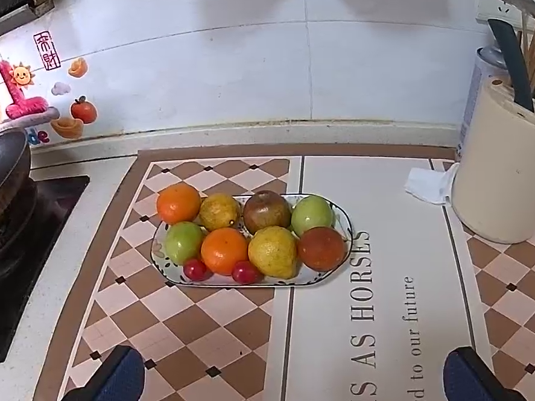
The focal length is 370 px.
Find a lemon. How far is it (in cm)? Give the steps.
Pixel: (219, 211)
Opposite edges: (199, 212), (240, 212)
Apparent size = 240 - 199 = 41 px
Real size ≈ 5.6 cm
Distance = focal length · real size / apparent size = 370 · 5.6 / 41 = 50.5 cm
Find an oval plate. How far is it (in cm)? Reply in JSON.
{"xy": [172, 273], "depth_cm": 47.9}
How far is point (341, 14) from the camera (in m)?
0.481
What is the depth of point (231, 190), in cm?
60.2
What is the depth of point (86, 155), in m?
0.699
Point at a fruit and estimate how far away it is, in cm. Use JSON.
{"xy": [179, 202], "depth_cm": 49.6}
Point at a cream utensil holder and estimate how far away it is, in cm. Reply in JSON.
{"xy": [517, 151], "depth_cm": 38.5}
